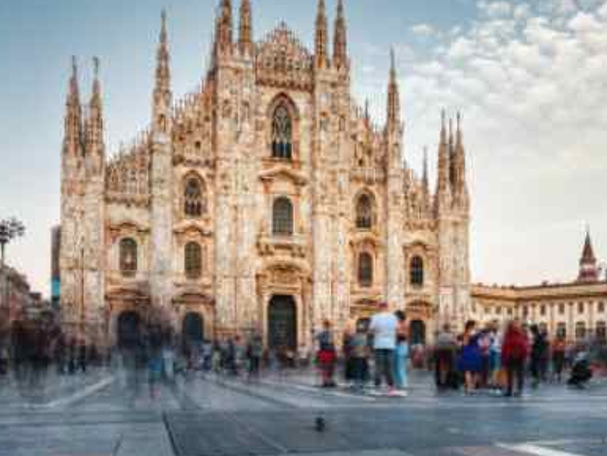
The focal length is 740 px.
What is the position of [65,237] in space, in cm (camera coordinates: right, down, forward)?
(-1121, 44, 3612)

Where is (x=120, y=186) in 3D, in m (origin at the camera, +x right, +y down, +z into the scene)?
(-9.07, -2.05, 37.81)

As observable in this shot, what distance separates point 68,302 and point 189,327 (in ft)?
19.5

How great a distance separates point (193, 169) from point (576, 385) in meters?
26.8

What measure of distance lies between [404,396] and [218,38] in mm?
30981

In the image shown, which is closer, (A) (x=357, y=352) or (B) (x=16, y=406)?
(B) (x=16, y=406)

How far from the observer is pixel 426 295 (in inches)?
1681

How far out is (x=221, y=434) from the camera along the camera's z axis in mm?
6274

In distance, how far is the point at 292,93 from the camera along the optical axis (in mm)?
41440

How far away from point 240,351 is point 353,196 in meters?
15.7

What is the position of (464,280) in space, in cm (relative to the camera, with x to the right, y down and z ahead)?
(952, 307, 4301)

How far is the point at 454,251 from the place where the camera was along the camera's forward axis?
141 feet

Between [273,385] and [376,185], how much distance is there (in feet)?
85.7

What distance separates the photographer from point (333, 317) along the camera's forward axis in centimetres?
4045

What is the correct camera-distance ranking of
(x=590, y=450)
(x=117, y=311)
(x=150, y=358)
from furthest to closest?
(x=117, y=311)
(x=150, y=358)
(x=590, y=450)

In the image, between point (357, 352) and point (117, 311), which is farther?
point (117, 311)

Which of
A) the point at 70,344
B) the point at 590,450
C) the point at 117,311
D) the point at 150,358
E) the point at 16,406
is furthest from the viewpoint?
the point at 117,311

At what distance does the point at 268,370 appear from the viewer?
3335 centimetres

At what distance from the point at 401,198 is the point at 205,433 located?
36.5 meters

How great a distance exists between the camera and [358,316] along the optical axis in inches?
1623

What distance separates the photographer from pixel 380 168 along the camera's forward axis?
42548mm

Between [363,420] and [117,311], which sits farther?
[117,311]

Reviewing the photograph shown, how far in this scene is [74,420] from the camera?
7.77 m
